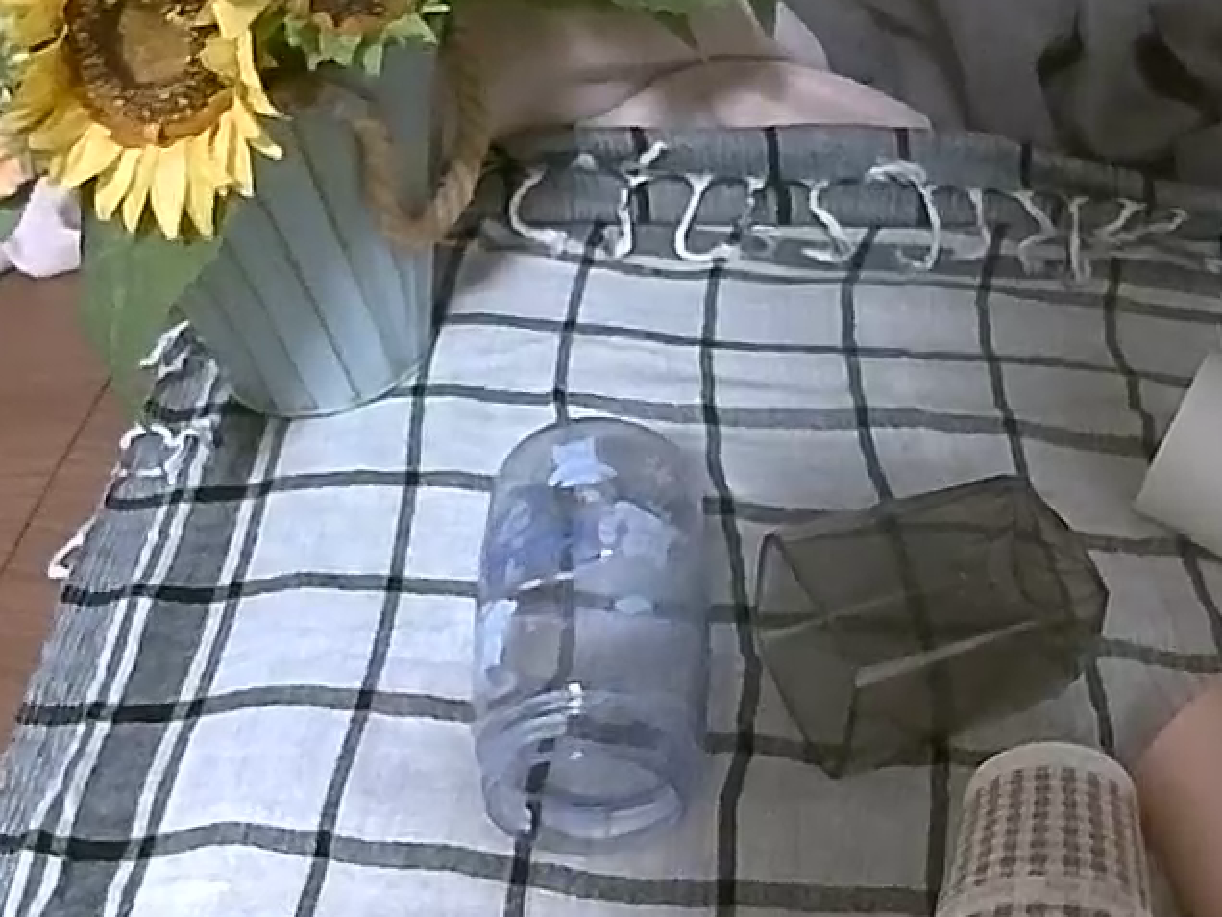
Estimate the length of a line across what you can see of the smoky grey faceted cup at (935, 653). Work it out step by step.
Physical size ≈ 7.4 cm
Endpoints: (901, 498), (954, 739)
Apparent size = √((954 − 901)² + (739 − 498)²) = 247 px
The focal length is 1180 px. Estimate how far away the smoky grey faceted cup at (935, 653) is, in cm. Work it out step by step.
Distance from the camera = focal length × physical size / apparent size = 1180 × 7.4 / 247 = 35.4 cm
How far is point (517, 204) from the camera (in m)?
0.530
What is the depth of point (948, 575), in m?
0.332
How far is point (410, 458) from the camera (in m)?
0.455
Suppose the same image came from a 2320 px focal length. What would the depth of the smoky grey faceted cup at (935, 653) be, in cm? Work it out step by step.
Distance from the camera = focal length × physical size / apparent size = 2320 × 7.4 / 247 = 69.5 cm
